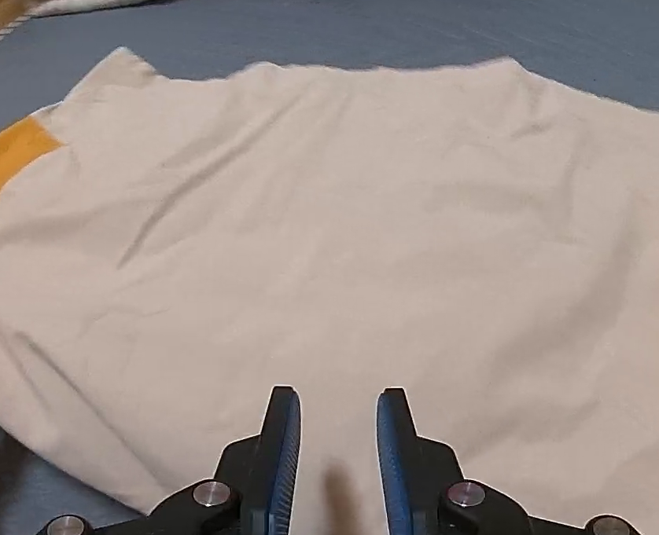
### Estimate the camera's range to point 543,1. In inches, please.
23 in

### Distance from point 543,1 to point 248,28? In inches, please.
17 in

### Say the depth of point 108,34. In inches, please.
28 in

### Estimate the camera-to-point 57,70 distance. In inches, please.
26 in

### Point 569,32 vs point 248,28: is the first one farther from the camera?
No

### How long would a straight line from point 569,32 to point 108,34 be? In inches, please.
29 in

